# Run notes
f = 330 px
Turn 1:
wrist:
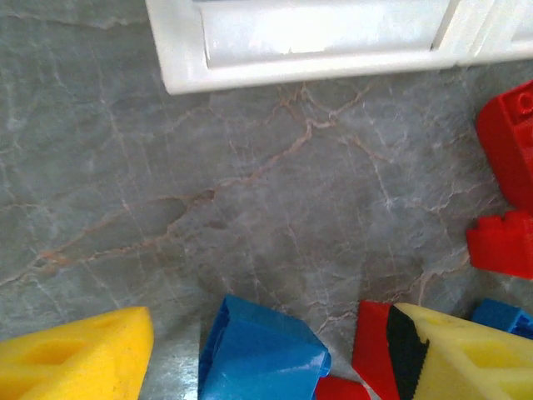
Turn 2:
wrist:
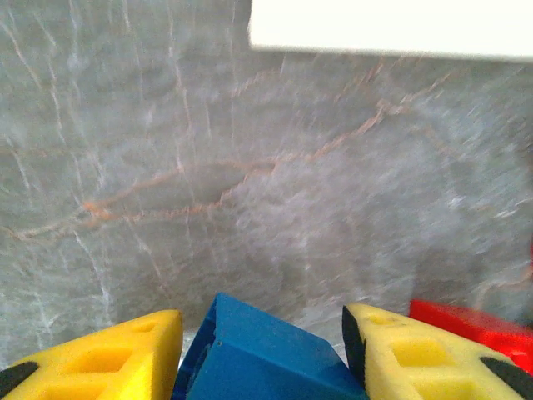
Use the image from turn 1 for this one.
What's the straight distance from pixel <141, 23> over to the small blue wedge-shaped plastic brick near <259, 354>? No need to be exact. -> 14cm
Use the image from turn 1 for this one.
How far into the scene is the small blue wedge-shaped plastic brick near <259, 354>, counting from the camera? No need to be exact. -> 11cm
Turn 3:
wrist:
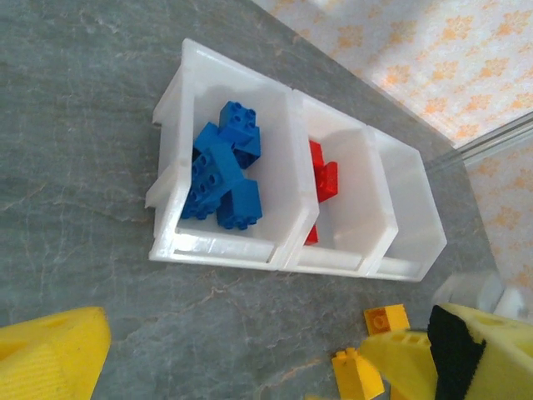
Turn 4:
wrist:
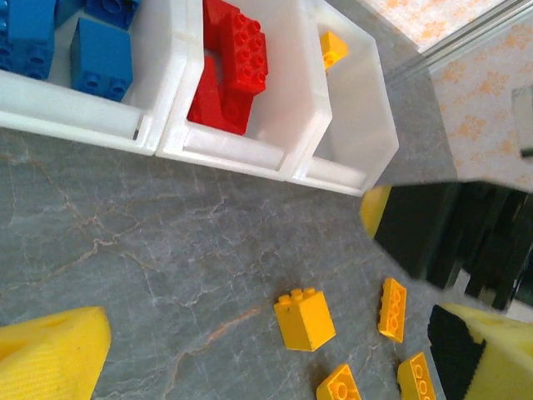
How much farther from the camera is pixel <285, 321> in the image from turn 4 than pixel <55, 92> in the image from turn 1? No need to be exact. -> 14cm
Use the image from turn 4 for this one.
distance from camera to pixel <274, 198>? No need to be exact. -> 32cm
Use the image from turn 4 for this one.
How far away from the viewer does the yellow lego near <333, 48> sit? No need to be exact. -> 34cm
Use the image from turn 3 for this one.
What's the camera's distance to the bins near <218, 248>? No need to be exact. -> 26cm
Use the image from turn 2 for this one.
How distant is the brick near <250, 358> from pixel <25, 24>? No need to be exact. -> 14cm
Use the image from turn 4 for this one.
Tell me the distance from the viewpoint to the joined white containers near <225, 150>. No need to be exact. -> 24cm
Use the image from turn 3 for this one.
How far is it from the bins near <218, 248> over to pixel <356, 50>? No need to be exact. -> 53cm
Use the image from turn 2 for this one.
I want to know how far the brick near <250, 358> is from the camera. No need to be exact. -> 8cm
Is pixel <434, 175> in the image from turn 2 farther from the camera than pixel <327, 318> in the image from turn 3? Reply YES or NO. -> NO
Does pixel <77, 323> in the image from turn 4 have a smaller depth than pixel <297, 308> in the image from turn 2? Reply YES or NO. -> YES
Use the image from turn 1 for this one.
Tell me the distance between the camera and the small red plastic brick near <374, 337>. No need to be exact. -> 13cm
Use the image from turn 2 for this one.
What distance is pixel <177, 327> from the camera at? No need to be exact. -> 8cm
